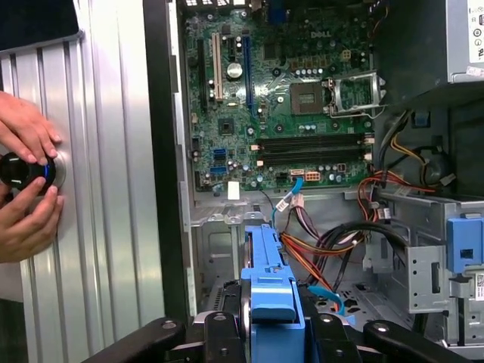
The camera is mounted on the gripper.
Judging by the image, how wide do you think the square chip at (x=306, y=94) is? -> Approx. 41 mm.
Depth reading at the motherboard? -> Approx. 399 mm.
